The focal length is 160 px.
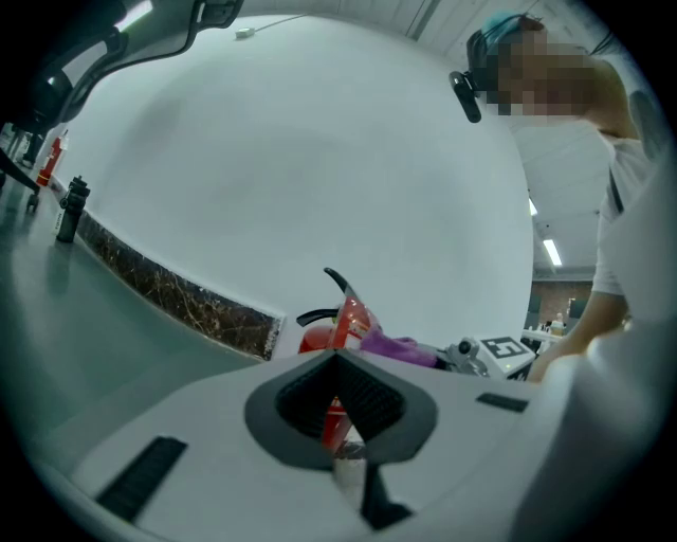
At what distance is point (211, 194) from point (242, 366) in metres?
0.362

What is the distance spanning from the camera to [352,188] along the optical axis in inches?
13.26

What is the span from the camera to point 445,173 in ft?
1.316

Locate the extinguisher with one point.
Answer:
(346, 318)

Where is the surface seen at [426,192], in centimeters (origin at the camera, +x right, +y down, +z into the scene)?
(24.2, -21.8, 37.7)

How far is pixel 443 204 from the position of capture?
386mm

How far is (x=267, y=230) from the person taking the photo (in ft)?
0.978

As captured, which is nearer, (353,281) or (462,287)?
(353,281)

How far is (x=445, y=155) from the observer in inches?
16.18

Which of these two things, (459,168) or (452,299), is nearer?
(452,299)

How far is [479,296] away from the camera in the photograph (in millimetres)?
393

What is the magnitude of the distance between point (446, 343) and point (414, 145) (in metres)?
0.585

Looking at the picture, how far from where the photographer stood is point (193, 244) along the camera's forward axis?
26.6 cm

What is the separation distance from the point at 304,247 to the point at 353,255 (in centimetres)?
10.3

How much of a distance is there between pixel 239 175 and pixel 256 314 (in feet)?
0.998

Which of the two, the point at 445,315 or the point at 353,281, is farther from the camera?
the point at 445,315

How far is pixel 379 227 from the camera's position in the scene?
0.344 meters

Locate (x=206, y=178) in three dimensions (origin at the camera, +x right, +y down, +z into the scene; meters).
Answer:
(-0.302, -0.215, 0.273)
